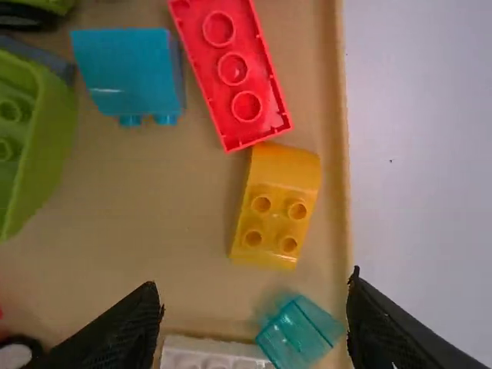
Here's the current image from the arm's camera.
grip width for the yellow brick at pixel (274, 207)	3.1 cm
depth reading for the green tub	10.8 cm
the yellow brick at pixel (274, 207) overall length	5.7 cm
